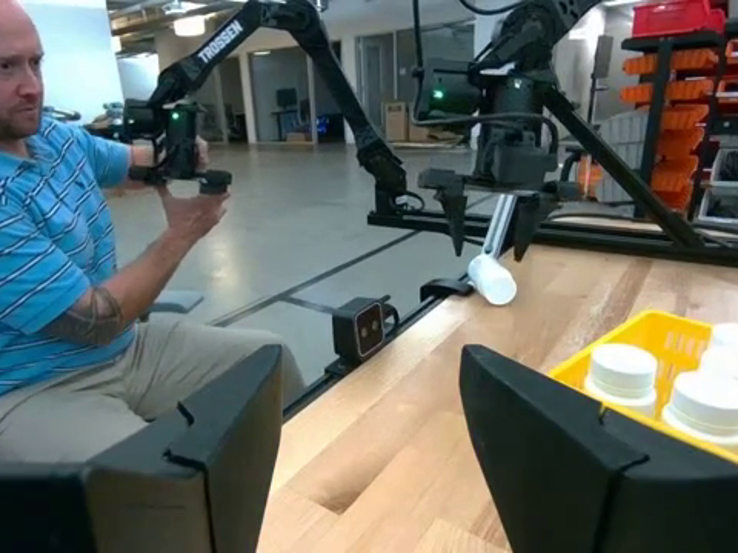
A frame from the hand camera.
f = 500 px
**Which image half, right or left, should the arm drop a lid in so it is on the other side from the bottle near column 621, row 374?**
left

**Would a sideways shift to the camera's left take the gripper away from or toward the bottle near column 621, row 374?**
away from

**If the left and right halves of the photo were swapped, would the part of the shallow bright-yellow plastic basket near column 674, row 337 end up in the left half?**
yes

